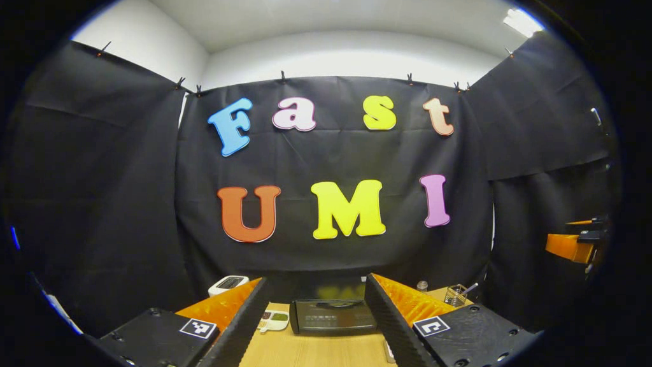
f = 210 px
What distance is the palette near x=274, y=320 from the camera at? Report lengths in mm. 582 mm
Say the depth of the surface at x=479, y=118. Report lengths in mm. 865 mm
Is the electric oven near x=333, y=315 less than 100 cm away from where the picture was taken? Yep
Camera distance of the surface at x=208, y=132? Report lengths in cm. 91.4 cm
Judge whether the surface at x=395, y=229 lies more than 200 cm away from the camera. Nope
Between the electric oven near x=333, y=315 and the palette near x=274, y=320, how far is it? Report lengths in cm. 27.5 cm
